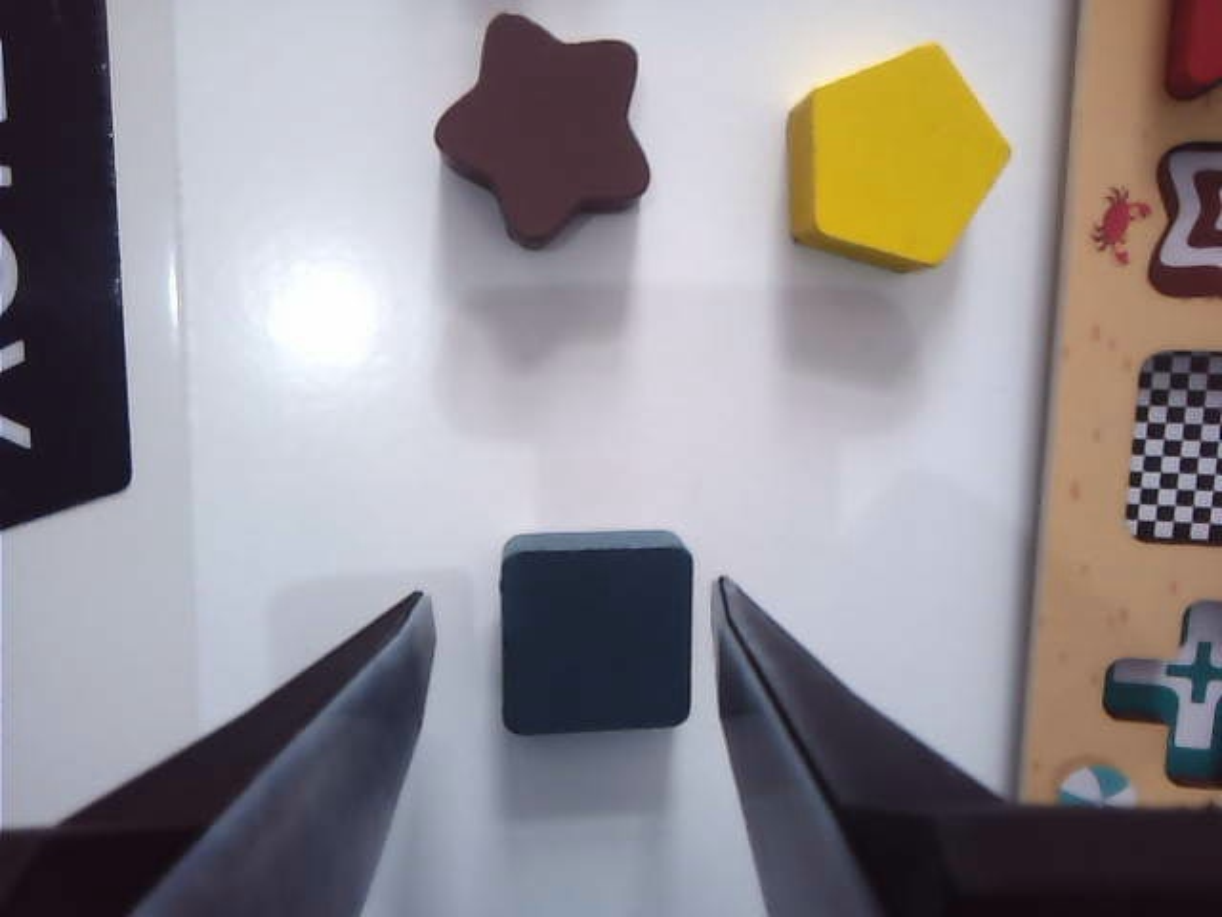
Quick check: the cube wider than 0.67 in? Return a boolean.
True

